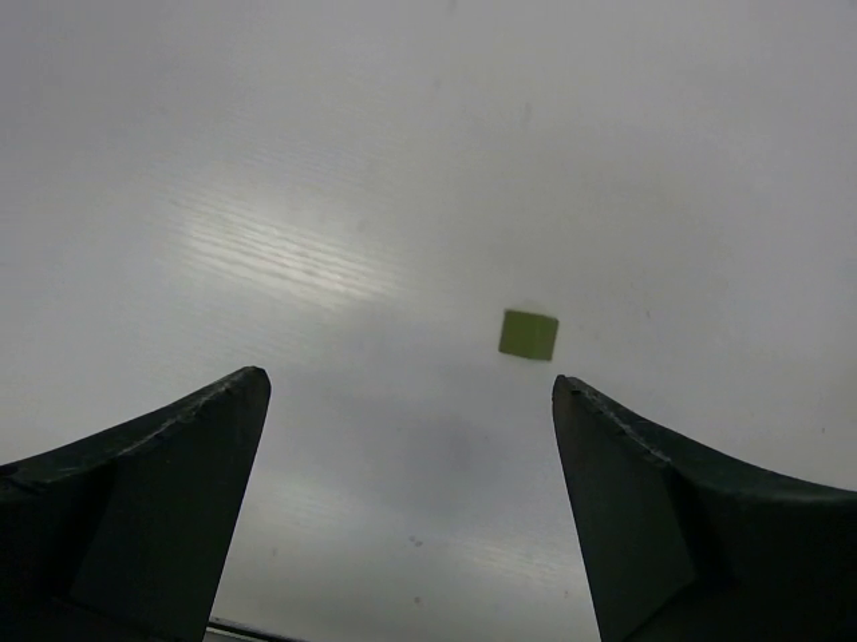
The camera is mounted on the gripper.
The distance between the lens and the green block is 34.9 cm.
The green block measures 3.7 cm across.
